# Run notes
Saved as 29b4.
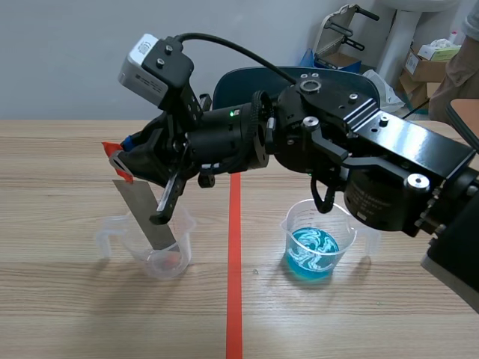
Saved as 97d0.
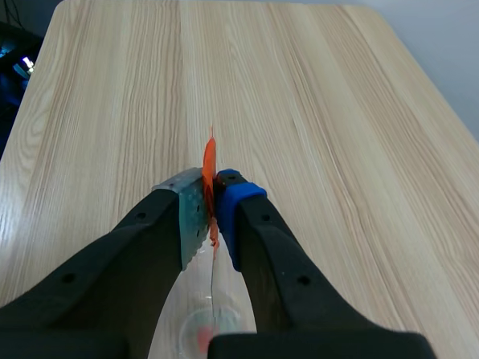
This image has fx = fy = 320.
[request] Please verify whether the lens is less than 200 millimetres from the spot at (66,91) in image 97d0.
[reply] Nope
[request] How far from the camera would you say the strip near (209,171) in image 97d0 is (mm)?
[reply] 124 millimetres
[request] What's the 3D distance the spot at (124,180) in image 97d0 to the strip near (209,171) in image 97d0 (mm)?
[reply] 242 millimetres
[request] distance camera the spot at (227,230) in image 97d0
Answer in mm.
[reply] 111 millimetres
